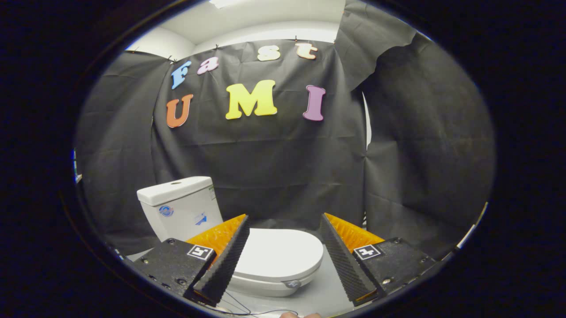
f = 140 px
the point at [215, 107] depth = 958 mm
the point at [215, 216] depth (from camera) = 592 mm
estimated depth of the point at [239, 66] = 874 mm
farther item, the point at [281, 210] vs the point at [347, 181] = the point at [281, 210]
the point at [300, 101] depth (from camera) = 957 mm
